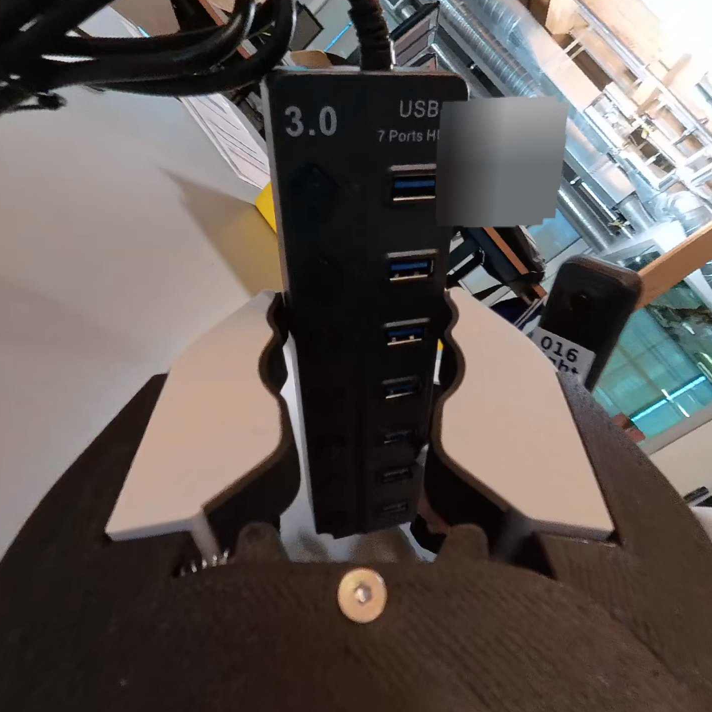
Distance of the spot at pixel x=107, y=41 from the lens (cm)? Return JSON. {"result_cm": 8.5}
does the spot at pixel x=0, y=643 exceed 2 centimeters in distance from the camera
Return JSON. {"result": true}
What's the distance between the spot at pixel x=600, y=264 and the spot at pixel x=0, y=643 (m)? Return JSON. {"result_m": 0.256}
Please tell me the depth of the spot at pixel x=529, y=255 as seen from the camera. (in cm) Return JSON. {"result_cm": 162.2}
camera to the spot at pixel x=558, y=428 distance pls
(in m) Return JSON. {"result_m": 0.078}
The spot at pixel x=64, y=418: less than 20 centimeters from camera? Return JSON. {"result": true}
